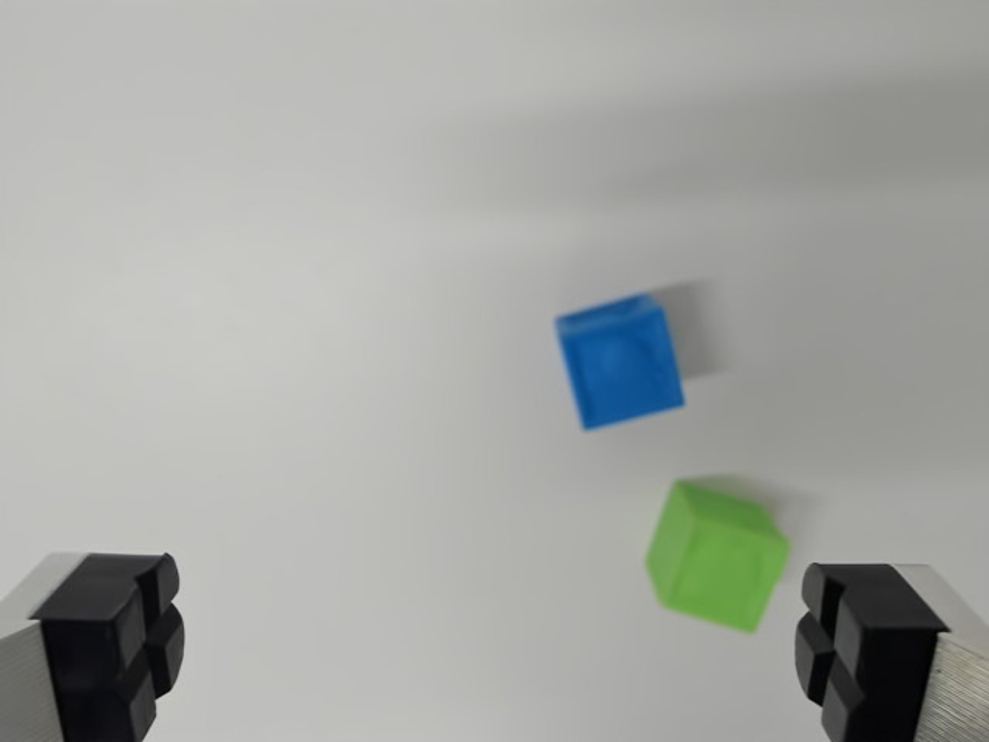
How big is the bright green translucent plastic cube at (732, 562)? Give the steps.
Physical size ≈ 7.2 cm
Edge pixels: (654, 536), (778, 578)
Size in pixels = sqrt((778 - 654)^2 + (578 - 536)^2) = 131 px
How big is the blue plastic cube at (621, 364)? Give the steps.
Physical size ≈ 6.2 cm
Edge pixels: (606, 305), (635, 415)
Size in pixels = sqrt((635 - 606)^2 + (415 - 305)^2) = 114 px
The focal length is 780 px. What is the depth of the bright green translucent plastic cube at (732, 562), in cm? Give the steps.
Distance = focal length * physical size / size in pixels = 780 * 7.2 / 131 = 42.9 cm
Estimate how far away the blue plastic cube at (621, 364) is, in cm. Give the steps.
Distance = focal length * physical size / size in pixels = 780 * 6.2 / 114 = 42.4 cm
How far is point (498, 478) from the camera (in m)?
0.47
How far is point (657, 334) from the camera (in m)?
0.40
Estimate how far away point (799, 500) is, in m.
0.47
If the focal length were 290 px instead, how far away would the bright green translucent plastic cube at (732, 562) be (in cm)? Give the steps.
Distance = focal length * physical size / size in pixels = 290 * 7.2 / 131 = 15.9 cm
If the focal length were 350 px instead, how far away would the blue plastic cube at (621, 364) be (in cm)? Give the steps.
Distance = focal length * physical size / size in pixels = 350 * 6.2 / 114 = 19.0 cm
